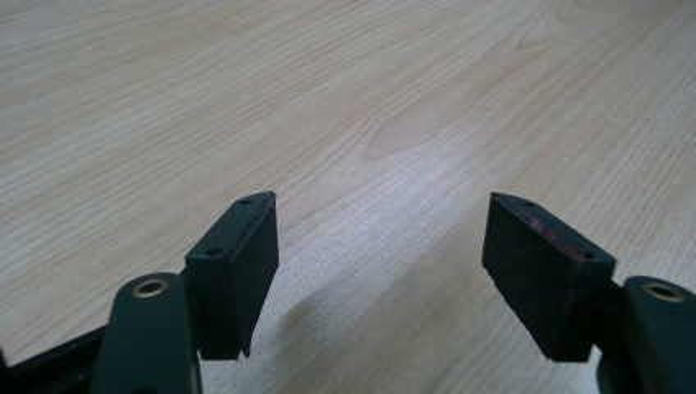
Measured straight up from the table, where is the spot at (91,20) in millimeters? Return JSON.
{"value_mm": 0}

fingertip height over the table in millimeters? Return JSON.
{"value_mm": 20}

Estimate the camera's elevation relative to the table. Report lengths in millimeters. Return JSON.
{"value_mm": 115}

